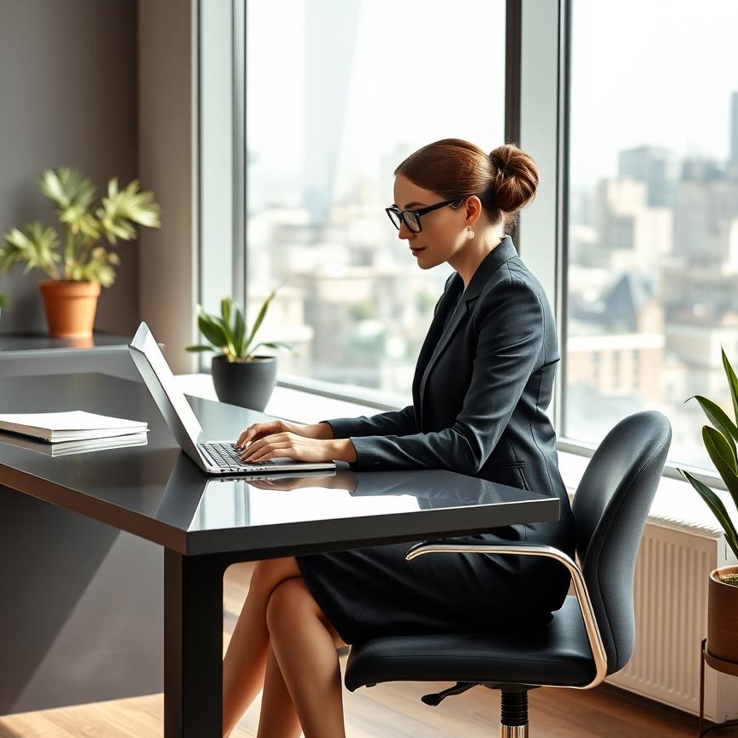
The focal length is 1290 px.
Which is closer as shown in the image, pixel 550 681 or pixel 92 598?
pixel 550 681

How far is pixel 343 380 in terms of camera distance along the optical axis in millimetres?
5261

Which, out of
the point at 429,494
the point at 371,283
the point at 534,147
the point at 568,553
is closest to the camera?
the point at 429,494

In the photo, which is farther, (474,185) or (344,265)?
(344,265)

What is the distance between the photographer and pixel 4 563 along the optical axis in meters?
3.38

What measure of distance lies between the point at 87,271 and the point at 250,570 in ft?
5.04

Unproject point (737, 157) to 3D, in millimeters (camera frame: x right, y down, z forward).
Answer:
(1034, -593, 3603)

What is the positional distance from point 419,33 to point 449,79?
0.89 ft

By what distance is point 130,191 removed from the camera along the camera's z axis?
5.57 m

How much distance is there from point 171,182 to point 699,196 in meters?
2.73

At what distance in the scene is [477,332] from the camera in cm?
252

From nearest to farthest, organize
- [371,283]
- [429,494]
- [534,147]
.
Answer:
[429,494] → [534,147] → [371,283]

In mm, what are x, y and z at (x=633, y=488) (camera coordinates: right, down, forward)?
(470, 213, 2299)

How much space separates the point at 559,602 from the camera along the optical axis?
2417mm

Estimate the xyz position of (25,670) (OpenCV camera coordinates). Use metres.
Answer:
(-0.91, 0.79, 3.42)

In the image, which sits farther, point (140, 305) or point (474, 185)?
point (140, 305)

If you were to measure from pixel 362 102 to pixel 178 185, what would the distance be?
3.40 feet

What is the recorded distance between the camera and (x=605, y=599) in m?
2.29

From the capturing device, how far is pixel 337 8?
17.0 ft

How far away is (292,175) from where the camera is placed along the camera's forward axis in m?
5.45

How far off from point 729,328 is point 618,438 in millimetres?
1287

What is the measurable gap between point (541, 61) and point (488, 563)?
7.09 feet

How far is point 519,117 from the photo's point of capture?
13.3ft
